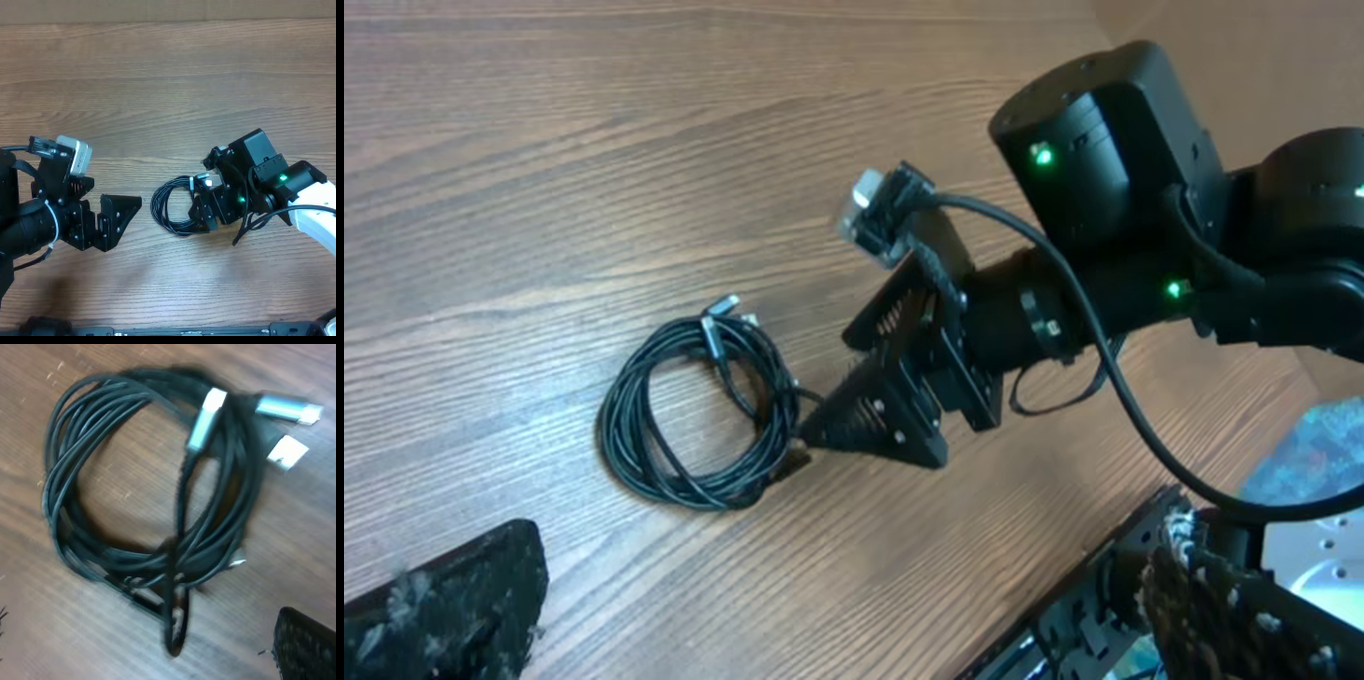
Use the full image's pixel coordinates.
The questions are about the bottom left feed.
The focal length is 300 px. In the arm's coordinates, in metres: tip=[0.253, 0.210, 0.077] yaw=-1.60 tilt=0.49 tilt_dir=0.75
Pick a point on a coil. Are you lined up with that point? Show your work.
Coil: at (122, 484)
Where the gripper would land: (185, 568)
Error right in the picture ≈ -0.045 m
Error up in the picture ≈ 0.043 m
Picture right, in the arm's axes = (cos(yaw), sin(yaw)) = (cos(-1.60), sin(-1.60)) = (-0.029, -1.000)
Picture up, in the arm's axes = (-sin(yaw), cos(yaw)) = (1.000, -0.029)
Move = error right · picture right + error up · picture up = -0.045 · (-0.029, -1.000) + 0.043 · (1.000, -0.029) = (0.044, 0.044) m
Target = tip + move = (0.253, 0.210) + (0.044, 0.044) = (0.297, 0.254) m
Distance to move = √(0.044² + 0.044²) = 0.062 m
Lined up (within 0.02 m)? 0.062 ≥ 0.02, so no
